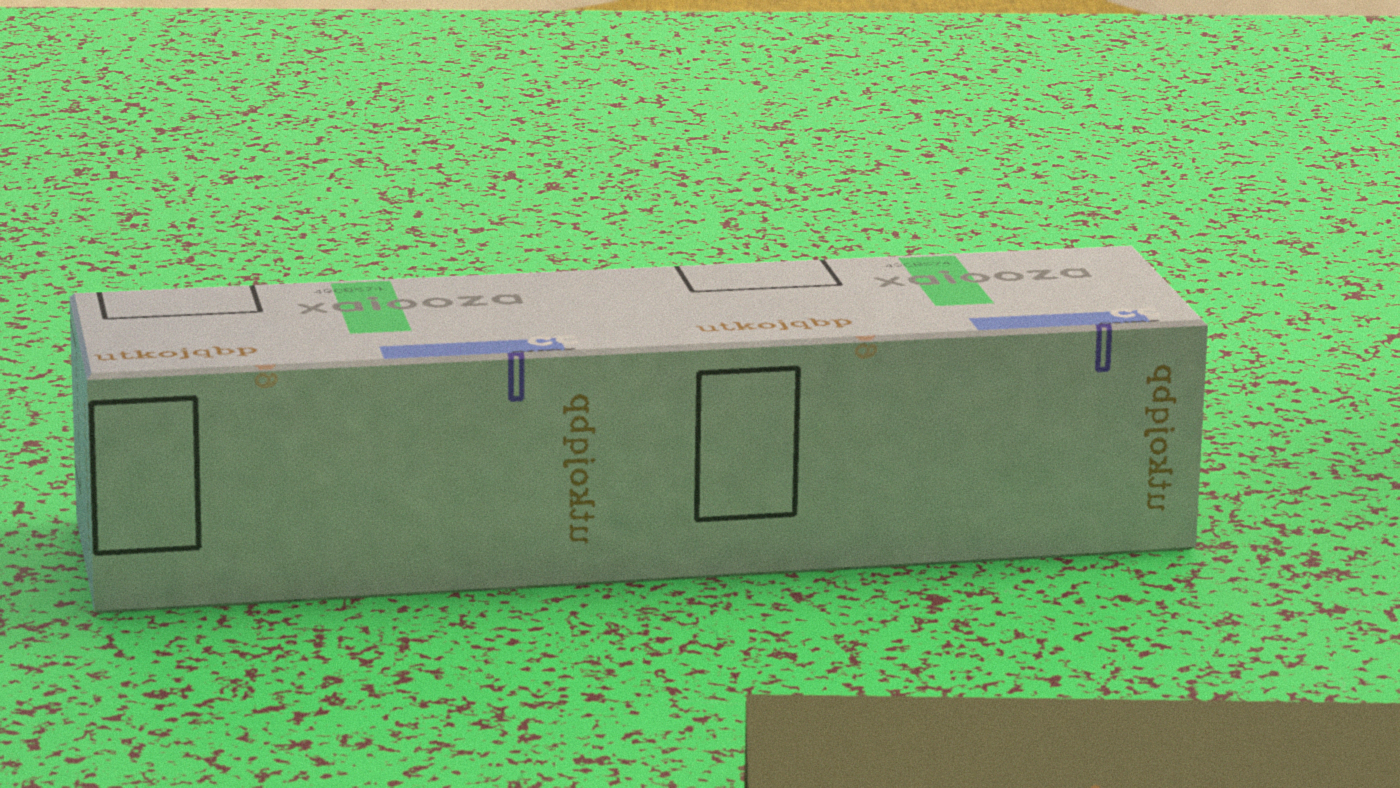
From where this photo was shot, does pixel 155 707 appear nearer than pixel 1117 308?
Yes

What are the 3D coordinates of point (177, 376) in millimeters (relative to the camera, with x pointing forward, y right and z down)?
(689, -80, -3)

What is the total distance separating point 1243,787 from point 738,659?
106mm

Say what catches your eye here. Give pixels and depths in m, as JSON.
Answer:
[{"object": "box", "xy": [630, 425], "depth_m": 0.706}]

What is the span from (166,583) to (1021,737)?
5.94 inches

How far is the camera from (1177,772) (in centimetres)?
61.0

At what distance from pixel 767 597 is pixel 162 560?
95 millimetres

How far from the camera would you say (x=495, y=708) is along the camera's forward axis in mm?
667

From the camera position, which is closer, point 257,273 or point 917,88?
point 257,273

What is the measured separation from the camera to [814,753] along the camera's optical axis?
61.4 centimetres

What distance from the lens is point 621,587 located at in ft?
2.342

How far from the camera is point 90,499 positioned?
693 millimetres

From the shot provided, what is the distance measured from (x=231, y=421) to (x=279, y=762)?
68 millimetres

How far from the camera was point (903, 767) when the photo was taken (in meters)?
0.610

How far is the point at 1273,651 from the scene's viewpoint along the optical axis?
0.693m

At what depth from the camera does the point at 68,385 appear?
2.631ft

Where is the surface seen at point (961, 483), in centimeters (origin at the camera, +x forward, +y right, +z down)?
(72.1, 4.2, 1.4)

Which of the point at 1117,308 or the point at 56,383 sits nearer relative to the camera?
the point at 1117,308
